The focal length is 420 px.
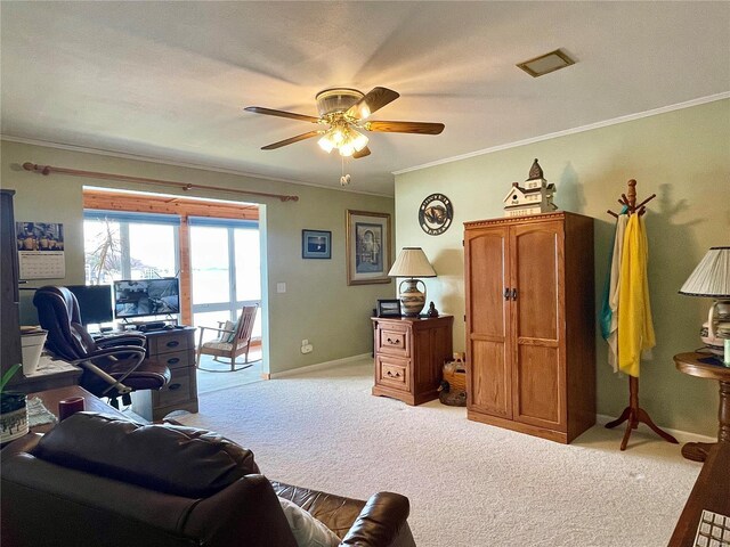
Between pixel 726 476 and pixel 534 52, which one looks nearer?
pixel 726 476

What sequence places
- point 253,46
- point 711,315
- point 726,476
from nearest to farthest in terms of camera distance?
point 726,476, point 253,46, point 711,315

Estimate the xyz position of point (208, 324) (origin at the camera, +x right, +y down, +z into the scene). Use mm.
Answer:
(-2522, 816, 6758)

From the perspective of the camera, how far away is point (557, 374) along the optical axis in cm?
307

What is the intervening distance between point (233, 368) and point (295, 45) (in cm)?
448

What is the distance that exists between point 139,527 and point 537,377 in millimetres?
2964

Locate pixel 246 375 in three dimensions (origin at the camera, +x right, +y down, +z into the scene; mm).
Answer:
(-1490, 1289, 5305)

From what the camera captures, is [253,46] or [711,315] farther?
[711,315]

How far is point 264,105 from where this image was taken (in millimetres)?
2805

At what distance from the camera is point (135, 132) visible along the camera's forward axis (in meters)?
3.29

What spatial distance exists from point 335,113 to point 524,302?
1969 millimetres

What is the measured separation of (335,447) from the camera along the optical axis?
3.04 metres

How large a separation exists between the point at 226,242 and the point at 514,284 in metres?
5.06

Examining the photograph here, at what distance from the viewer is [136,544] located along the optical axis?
2.53ft

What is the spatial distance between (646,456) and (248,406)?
322cm

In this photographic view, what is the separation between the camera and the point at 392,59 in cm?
220

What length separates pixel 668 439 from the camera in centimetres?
297

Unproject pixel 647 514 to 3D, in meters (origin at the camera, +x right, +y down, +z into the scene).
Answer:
(1.44, 1.23, 2.15)

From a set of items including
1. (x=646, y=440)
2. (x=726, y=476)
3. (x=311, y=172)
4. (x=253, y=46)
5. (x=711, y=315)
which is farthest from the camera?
(x=311, y=172)

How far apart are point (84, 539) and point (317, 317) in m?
4.66

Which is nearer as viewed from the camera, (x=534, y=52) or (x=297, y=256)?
(x=534, y=52)

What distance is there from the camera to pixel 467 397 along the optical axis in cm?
359

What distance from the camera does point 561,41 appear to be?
2.06 m
